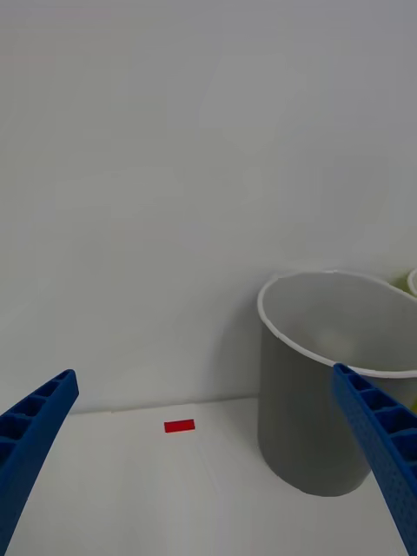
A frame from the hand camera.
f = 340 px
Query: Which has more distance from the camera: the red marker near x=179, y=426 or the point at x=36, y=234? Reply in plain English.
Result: Ranking the point at x=36, y=234 and the red marker near x=179, y=426 by depth, the farther comes out as the red marker near x=179, y=426.
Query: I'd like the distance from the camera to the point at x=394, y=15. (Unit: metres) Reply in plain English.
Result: The camera sees the point at x=394, y=15 at a depth of 0.373 metres.
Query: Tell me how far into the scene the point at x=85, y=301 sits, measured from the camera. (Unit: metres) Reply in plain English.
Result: The point at x=85, y=301 is at a depth of 0.439 metres.
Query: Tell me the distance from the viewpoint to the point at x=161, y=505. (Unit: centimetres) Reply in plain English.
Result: The camera is separated from the point at x=161, y=505 by 40.9 centimetres.
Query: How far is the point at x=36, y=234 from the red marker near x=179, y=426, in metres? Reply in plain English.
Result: The vector from the point at x=36, y=234 to the red marker near x=179, y=426 has a length of 0.337 metres.
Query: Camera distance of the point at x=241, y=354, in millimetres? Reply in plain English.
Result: Relative to the camera, the point at x=241, y=354 sits at a depth of 524 millimetres.
